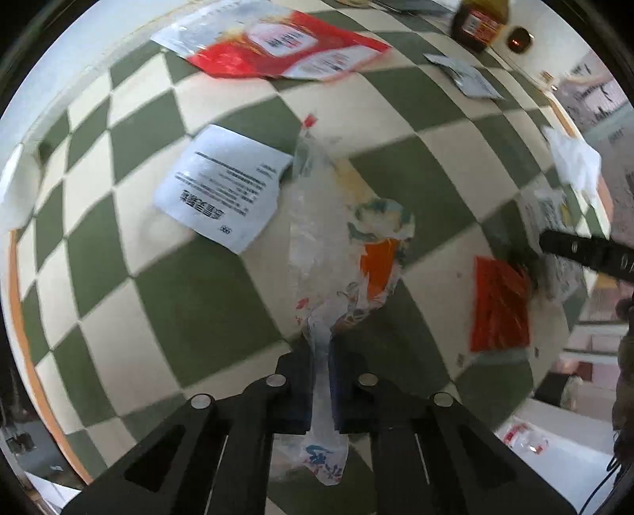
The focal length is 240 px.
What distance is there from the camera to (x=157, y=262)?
0.138 m

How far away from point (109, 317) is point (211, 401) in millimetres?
130

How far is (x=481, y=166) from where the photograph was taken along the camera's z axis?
16.8 centimetres

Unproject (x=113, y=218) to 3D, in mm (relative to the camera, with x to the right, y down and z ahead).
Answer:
(-158, -39, 139)

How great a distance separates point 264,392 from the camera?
0.074 metres

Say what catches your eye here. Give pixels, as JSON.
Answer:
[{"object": "green-and-cream checkered table", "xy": [190, 285]}, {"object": "red-and-white pouch", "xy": [277, 43]}, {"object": "dark bottle", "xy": [480, 20]}, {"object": "grey sachet", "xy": [463, 75]}, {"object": "white printed leaflet", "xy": [223, 185]}, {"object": "crumpled clear plastic wrapper", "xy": [340, 237]}]

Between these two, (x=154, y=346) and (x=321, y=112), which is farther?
(x=321, y=112)

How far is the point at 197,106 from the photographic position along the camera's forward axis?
0.520 ft

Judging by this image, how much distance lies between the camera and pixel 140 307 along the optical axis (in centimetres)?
13.2

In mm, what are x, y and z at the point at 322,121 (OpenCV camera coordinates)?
(5, -111, 161)

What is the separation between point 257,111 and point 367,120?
8.6 cm

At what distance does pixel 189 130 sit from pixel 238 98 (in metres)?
0.049

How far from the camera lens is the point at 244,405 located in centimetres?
6.7

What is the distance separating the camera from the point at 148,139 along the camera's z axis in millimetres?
151

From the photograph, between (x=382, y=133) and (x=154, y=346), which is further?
(x=382, y=133)

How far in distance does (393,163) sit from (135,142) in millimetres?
218

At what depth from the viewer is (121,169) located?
0.479ft
